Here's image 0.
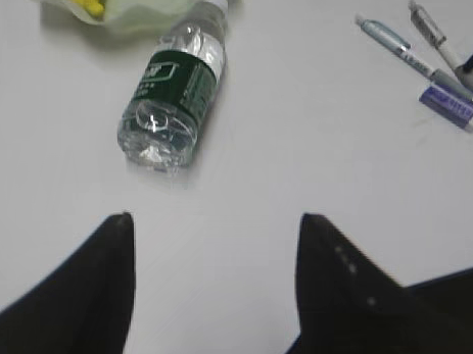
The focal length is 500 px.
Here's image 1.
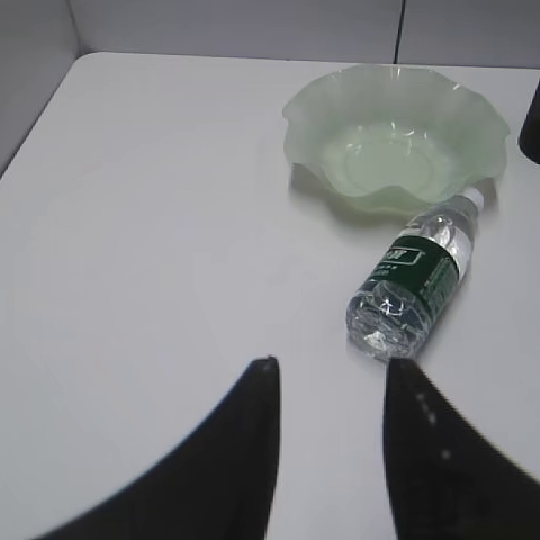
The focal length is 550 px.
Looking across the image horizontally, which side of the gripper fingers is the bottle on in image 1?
right

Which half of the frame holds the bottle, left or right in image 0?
left

